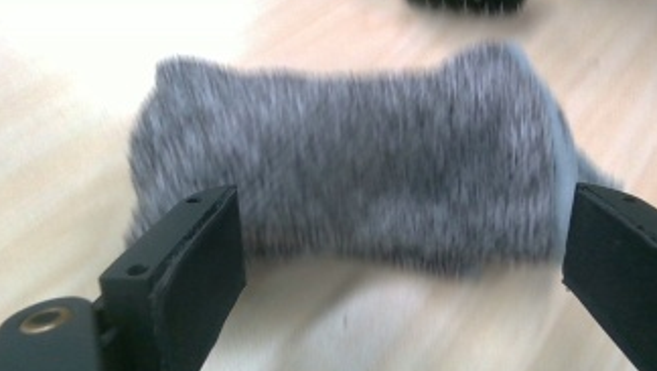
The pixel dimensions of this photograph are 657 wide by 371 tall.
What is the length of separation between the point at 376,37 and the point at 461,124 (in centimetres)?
9.8

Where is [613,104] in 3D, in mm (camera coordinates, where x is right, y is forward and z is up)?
(131, 192, 37)

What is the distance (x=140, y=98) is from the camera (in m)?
0.20

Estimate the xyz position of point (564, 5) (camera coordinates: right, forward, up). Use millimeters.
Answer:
(130, 230, 99)

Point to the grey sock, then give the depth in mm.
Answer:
(357,157), 141 mm

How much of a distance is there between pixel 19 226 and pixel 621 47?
0.28 metres

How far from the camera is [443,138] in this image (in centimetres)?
13.8

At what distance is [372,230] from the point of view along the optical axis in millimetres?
149

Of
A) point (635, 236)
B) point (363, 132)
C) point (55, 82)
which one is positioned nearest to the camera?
point (635, 236)

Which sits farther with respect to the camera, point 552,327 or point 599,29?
point 599,29

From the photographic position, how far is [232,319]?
14.5 cm

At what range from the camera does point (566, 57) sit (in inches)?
8.19

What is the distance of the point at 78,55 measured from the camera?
0.21 m

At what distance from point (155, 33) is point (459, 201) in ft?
0.55

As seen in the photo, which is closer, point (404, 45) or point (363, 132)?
point (363, 132)

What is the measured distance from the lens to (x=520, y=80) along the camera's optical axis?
138 mm

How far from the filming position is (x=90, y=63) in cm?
20.7

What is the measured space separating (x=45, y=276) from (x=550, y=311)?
6.72 inches
